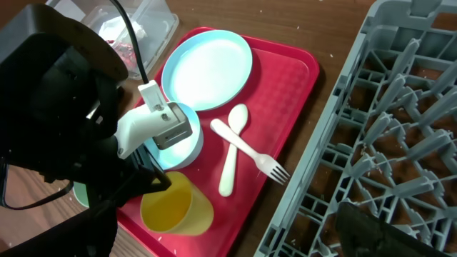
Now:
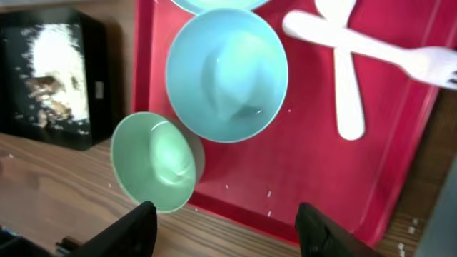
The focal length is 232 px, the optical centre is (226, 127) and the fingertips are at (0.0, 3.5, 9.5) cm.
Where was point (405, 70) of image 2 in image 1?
[255, 163]
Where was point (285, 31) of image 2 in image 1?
[211, 127]
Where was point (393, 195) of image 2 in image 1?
[231, 240]
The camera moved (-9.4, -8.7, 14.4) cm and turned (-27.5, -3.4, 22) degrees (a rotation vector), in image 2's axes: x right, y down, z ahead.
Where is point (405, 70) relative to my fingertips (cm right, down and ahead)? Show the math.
Match in image 1: (255, 163)
Lens distortion: small
Without the rotation = (255, 163) rotated by (27.5, 3.4, -22) degrees = (261, 33)
Parallax in x = 261 - 405 = -144 px
Pixels from centre = 261 - 226 = 35 px
Depth = (focal length × move right - pixels from centre × move ahead) / parallax = (232 × (-9.4) - 35 × 14.4) / (-144) = (-2180.8 - 504) / (-144) = -2684.8 / (-144) = 18.6 cm
Right of the camera ≈ 14.5 cm
Down from the camera ≈ -4.7 cm
From the fingertips = (right, down, depth) - fingertips = (14.5, -4.7, 18.6) - (0.0, 3.5, 9.5) = (14.5, -8.2, 9.1) cm
If I closed now, would that point be between the fingertips? no
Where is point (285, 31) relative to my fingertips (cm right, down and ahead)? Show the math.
Match in image 1: (211, 127)
Lens distortion: small
Without the rotation = (211, 127) rotated by (27.5, 3.4, -22) degrees = (202, 13)
Parallax in x = 202 - 285 = -83 px
Pixels from centre = 202 - 226 = -24 px
Depth = (focal length × move right - pixels from centre × move ahead) / parallax = (232 × (-9.4) - (-24) × 14.4) / (-83) = (-2180.8 - (-345.6)) / (-83) = -1835.2 / (-83) = 22.1 cm
Right of the camera = (x - centre x) × depth / focal length = (285 - 226) × 22.1 / 232 = 5.6 cm
Down from the camera = (y - centre y) × depth / focal length = (31 - 127) × 22.1 / 232 = -9.1 cm
From the fingertips = (right, down, depth) - fingertips = (5.6, -9.1, 22.1) - (0.0, 3.5, 9.5) = (5.6, -12.6, 12.6) cm
If I closed now, would that point be between the fingertips? no
